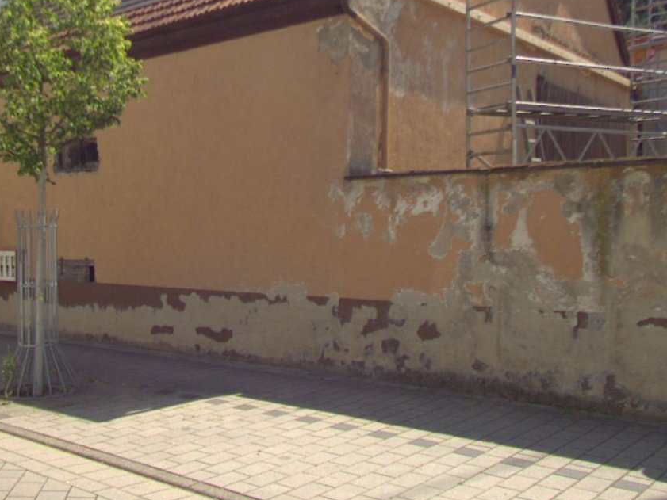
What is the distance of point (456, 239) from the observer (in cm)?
800

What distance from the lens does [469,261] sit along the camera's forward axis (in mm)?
7918

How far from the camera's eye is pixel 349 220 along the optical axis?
8.68 meters

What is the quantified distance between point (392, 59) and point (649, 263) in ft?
12.4

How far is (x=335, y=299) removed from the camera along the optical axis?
8.81 m

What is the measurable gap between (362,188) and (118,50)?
2933mm

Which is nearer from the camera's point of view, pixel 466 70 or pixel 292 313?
pixel 292 313

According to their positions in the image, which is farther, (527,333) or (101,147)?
(101,147)

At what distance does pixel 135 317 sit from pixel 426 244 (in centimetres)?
453

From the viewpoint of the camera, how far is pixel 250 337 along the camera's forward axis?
31.3 feet

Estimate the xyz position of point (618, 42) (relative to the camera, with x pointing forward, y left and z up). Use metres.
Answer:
(15.37, -5.14, 3.72)

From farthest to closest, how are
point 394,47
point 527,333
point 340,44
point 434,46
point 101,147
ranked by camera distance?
point 101,147
point 434,46
point 394,47
point 340,44
point 527,333

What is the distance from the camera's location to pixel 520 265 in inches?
299

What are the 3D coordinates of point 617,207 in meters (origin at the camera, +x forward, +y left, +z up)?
(7.14, -2.36, 0.36)

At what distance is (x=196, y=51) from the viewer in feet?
32.8

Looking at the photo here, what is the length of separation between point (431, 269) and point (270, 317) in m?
2.18

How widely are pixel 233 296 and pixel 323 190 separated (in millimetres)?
1777

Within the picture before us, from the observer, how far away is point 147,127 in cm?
1050

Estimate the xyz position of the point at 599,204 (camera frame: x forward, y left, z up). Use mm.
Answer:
(7224, -2247, 387)

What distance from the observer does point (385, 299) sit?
334 inches

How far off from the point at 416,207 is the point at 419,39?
8.94ft

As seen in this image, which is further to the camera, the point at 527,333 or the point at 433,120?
the point at 433,120

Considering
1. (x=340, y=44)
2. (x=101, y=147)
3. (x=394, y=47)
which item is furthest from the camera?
(x=101, y=147)
